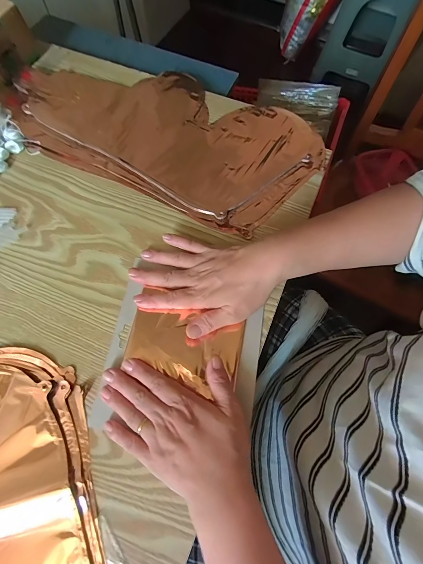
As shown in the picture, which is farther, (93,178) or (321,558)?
(93,178)

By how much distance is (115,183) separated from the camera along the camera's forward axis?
403mm

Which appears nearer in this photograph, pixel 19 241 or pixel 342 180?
pixel 19 241

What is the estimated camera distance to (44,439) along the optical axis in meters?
0.285

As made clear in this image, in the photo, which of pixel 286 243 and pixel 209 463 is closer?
pixel 209 463

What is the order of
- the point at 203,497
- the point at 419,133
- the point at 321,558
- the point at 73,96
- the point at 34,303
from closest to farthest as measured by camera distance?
the point at 203,497
the point at 321,558
the point at 34,303
the point at 73,96
the point at 419,133

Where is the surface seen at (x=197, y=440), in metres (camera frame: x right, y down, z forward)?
(-0.012, 0.141, 0.256)

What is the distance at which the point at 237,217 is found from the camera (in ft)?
1.250

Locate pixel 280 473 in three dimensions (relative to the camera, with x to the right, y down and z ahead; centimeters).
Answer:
(8.5, 23.3, 35.2)

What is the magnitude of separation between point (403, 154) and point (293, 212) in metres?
0.658

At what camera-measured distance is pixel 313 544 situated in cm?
27.8

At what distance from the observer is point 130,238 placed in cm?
37.4

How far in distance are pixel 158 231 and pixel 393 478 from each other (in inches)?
13.20

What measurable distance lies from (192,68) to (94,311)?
481 millimetres

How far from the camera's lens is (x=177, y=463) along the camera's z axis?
10.04 inches

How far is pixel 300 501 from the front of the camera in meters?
0.301

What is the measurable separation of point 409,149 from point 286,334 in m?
0.722

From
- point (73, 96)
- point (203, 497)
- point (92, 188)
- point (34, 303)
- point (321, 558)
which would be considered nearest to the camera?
point (203, 497)

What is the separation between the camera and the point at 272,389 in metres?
0.457

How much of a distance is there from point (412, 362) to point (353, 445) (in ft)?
0.292

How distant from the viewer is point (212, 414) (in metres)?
0.270

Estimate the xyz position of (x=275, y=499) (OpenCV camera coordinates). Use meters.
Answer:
(0.079, 0.269, 0.357)

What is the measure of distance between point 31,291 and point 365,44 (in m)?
2.654
